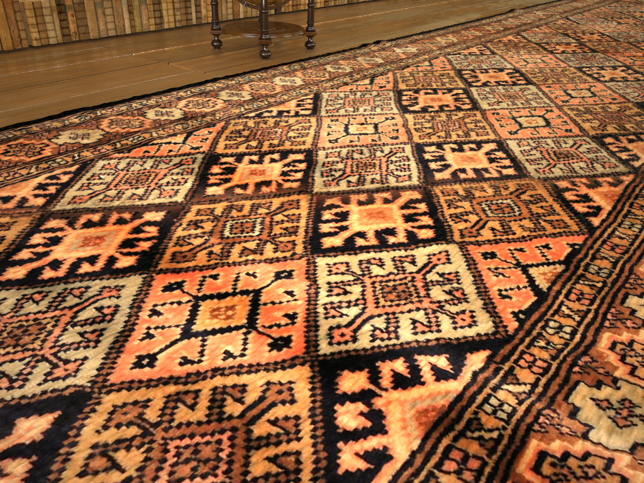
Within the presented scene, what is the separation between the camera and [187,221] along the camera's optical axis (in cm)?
283

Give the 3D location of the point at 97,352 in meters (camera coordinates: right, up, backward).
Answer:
(-0.79, -0.35, -1.98)

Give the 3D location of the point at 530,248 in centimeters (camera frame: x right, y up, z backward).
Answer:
(101, 2, -271)

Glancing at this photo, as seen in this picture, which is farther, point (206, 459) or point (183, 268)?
point (183, 268)

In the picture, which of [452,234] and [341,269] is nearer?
[341,269]

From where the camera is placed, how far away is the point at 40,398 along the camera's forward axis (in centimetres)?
178

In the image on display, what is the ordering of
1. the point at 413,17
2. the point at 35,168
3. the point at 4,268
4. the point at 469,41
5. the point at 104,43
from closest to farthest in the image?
the point at 4,268
the point at 35,168
the point at 104,43
the point at 469,41
the point at 413,17

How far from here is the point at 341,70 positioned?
5.74 metres

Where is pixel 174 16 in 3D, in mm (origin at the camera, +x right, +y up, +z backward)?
(-1981, 3179, -7491)

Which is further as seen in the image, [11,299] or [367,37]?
[367,37]

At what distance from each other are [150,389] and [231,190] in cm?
155

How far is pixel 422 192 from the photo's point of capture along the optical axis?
3.24 m

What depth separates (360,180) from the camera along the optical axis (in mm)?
3343

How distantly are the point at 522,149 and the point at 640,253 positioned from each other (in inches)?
54.7

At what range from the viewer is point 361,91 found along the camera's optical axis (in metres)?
5.07

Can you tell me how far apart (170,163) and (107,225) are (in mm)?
827

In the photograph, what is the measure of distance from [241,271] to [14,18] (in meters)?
5.21

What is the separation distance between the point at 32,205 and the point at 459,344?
7.44 ft

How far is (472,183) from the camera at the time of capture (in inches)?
133

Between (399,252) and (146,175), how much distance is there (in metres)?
1.62

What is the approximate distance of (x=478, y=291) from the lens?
2382 mm

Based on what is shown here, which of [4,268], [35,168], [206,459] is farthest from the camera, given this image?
[35,168]

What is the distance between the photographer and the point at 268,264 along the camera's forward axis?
8.23 ft
